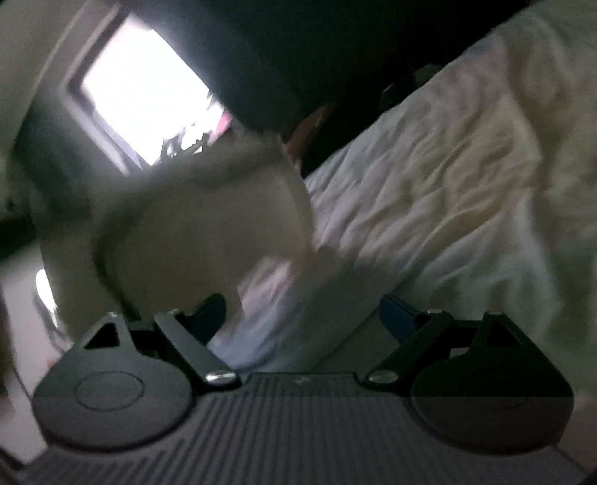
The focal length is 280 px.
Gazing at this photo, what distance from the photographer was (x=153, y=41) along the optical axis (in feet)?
4.42

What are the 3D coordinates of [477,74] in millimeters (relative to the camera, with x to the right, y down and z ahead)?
(352, -326, 416)

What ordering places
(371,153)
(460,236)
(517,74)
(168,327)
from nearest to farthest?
(168,327) < (460,236) < (517,74) < (371,153)

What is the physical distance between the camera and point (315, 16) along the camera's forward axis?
3.920ft

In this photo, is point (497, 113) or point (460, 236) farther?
point (497, 113)

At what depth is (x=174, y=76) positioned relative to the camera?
149.6cm

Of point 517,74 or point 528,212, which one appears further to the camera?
point 517,74

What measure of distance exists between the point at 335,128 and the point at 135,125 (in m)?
1.49

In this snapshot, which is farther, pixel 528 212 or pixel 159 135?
pixel 159 135

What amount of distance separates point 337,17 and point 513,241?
61.96 inches

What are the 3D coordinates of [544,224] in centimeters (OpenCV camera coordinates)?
(21.1, -0.9, 17.7)

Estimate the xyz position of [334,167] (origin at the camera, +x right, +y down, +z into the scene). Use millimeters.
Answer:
(70, -157, 636)

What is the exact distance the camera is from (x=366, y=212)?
0.41 metres

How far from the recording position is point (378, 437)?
0.04 metres

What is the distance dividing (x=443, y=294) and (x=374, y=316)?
71 millimetres

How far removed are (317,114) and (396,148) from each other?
1005mm

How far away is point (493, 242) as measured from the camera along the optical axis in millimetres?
217

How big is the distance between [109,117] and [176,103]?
591 mm

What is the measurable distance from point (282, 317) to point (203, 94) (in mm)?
1719

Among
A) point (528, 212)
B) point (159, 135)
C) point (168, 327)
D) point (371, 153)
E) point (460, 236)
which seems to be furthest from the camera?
point (159, 135)

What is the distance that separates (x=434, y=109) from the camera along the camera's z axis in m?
0.46

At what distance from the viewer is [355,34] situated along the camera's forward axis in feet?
4.08

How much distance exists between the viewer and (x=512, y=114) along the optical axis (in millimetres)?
285
